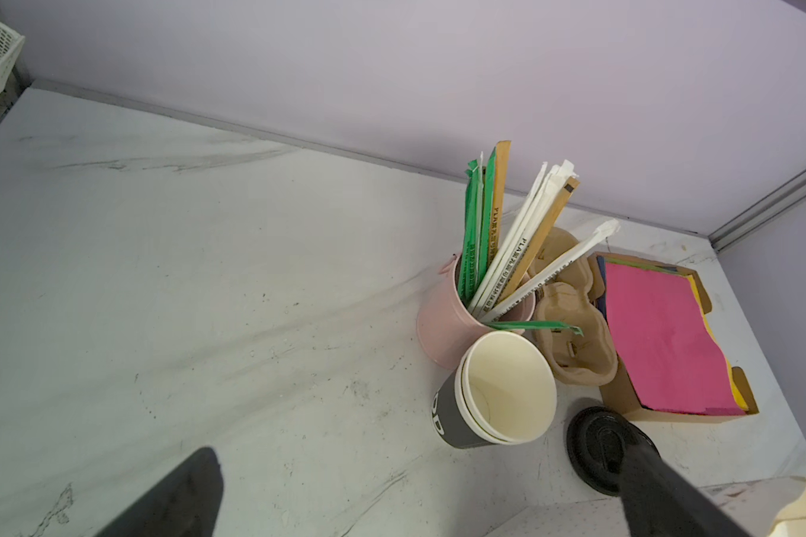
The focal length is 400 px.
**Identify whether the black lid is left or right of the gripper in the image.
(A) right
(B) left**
A

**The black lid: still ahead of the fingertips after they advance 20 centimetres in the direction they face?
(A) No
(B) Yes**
B

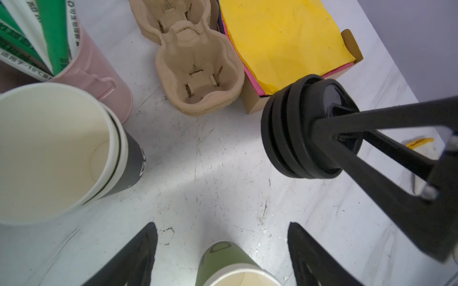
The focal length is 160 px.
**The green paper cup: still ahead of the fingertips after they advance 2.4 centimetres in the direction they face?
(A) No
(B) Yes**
A

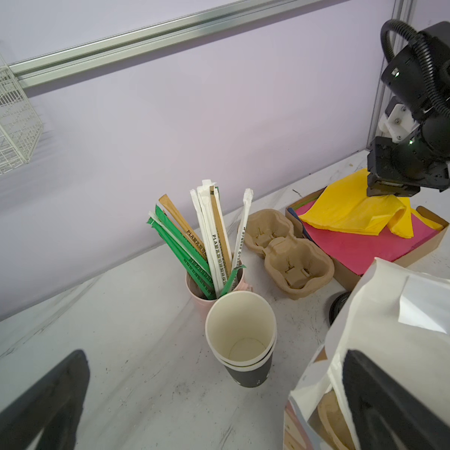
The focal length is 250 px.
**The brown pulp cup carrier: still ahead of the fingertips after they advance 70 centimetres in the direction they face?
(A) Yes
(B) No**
B

